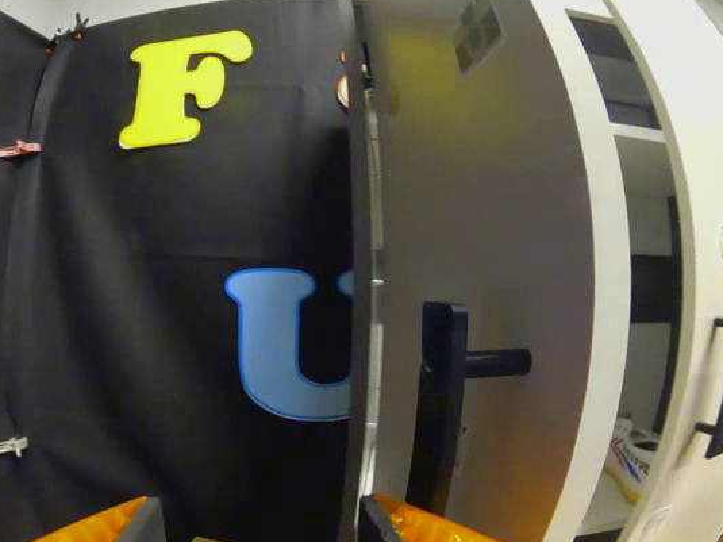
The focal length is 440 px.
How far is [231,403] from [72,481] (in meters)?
0.444

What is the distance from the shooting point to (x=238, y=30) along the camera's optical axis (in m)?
0.793

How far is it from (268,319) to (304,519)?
0.477 m

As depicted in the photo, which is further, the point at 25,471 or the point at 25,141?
the point at 25,141

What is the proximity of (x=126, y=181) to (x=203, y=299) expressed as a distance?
0.318 meters

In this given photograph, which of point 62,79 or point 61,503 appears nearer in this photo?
point 61,503

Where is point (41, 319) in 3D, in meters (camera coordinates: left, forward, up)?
(0.633, 0.685, -0.103)

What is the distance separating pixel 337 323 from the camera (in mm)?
761

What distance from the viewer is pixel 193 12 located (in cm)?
79.4

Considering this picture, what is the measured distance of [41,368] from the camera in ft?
2.213

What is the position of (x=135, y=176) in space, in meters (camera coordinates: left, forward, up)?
(0.437, 0.757, 0.225)

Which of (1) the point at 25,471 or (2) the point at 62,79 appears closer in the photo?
(1) the point at 25,471

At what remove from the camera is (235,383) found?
753 millimetres

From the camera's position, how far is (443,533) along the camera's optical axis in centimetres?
10.7

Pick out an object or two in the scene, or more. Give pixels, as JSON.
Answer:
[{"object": "white shoe", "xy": [629, 458]}]

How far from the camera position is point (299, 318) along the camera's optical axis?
761 millimetres

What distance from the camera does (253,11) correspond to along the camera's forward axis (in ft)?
2.620

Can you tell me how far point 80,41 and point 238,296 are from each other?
845mm
